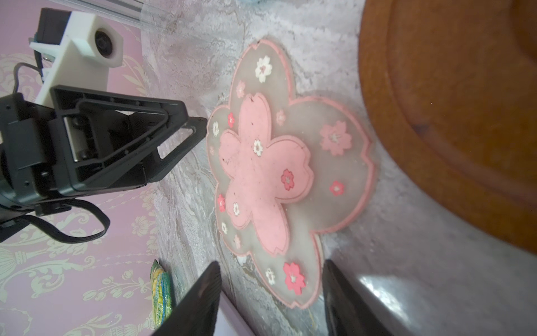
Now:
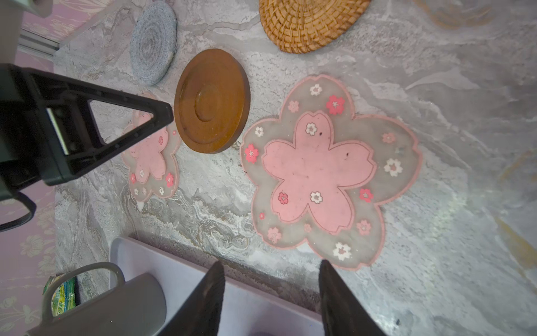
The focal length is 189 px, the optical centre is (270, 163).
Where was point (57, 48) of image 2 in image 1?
[141, 9]
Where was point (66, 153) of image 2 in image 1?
moved
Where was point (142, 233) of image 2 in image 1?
[244, 302]
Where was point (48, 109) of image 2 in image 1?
moved
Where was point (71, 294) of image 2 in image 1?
[167, 297]
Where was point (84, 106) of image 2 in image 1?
moved
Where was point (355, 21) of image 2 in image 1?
out of view
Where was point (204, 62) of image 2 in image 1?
out of view
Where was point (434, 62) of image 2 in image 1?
out of view
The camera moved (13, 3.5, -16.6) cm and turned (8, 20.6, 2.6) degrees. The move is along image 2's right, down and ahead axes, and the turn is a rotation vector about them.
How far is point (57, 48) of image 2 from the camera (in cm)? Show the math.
Same point in image 1: (141, 9)
Lens distortion: small, but non-square pixels can throw off triangulation
Depth by eye ≈ 50.1 cm
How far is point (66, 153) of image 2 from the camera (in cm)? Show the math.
Same point in image 1: it moved, so can't triangulate
Depth by eye ≈ 12.2 cm
